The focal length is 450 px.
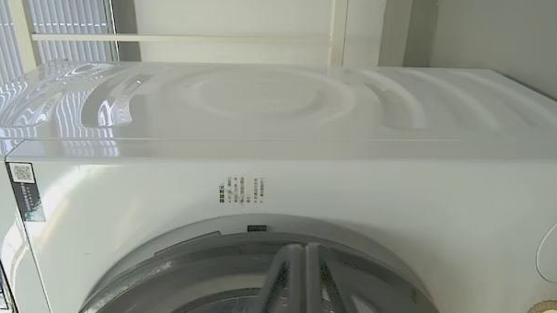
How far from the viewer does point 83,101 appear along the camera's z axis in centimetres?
54.3

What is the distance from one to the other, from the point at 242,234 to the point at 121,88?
0.28m

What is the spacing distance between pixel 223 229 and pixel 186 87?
23.2cm

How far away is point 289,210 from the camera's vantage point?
1.441 feet

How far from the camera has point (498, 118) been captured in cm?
50.5

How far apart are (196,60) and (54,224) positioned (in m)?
0.64

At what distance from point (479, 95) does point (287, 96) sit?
0.24 m

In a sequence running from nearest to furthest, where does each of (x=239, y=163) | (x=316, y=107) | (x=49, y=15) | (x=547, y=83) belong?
(x=239, y=163) → (x=316, y=107) → (x=547, y=83) → (x=49, y=15)

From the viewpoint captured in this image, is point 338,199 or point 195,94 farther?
point 195,94

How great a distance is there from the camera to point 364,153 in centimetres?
43.0

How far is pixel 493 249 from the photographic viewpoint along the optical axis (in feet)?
1.54

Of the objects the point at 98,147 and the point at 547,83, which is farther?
the point at 547,83

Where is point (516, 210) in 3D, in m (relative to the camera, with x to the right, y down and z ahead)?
(0.240, 0.054, 0.446)

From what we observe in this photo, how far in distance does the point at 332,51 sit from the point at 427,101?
18.03 inches

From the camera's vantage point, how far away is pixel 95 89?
57.9 cm

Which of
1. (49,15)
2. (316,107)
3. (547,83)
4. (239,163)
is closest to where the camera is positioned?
(239,163)

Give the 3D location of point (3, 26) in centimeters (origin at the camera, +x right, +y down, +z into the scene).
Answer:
(-60.3, -28.6, 102.0)

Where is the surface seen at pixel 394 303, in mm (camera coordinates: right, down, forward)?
(114, 144, 436)

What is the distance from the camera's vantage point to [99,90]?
573 millimetres

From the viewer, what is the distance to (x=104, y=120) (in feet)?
1.61

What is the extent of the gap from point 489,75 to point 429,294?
1.178ft

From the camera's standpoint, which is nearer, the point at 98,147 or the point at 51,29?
the point at 98,147

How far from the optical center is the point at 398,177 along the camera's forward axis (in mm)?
425
